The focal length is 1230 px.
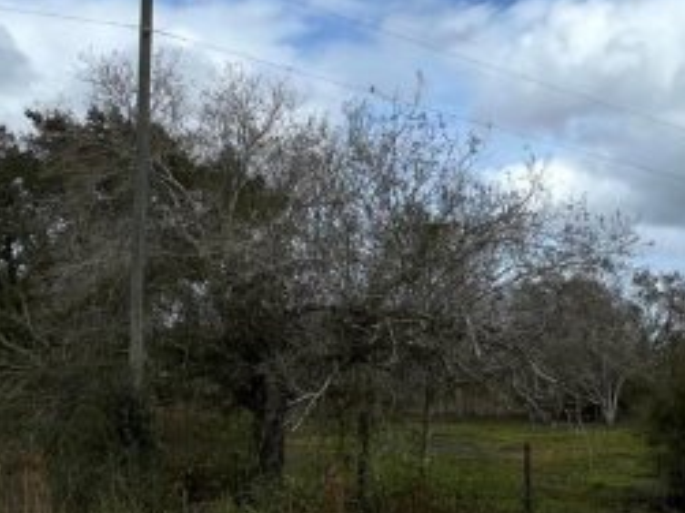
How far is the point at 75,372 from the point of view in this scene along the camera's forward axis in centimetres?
1834

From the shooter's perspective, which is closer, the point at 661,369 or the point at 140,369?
the point at 140,369

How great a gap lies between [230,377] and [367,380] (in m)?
2.01

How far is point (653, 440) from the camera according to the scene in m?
22.6

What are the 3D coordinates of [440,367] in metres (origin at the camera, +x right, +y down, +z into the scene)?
(1.34, 1.49, 16.43)

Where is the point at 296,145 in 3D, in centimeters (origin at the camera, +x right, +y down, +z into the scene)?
(-62, -155, 1759)

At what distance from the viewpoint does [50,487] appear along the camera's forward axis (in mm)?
17126

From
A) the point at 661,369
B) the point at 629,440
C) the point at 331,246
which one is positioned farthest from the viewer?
the point at 629,440

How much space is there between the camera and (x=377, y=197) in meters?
16.6

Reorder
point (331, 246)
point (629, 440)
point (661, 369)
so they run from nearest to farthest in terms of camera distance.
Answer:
1. point (331, 246)
2. point (661, 369)
3. point (629, 440)

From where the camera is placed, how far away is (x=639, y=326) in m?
19.6

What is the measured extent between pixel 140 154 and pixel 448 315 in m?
4.73

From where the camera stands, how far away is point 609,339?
17.4 meters

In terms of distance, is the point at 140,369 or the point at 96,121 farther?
the point at 96,121

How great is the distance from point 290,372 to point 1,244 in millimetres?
23099

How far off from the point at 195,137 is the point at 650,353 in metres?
8.97

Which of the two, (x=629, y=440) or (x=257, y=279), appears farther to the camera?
(x=629, y=440)

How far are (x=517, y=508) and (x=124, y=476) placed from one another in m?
6.53

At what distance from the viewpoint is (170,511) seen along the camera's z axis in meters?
15.4

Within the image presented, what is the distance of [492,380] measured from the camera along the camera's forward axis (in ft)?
54.5

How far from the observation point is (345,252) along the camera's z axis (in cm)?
1607

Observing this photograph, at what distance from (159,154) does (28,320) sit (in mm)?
3519

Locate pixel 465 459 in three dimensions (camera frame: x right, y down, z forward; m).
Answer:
(2.29, 3.75, 22.52)
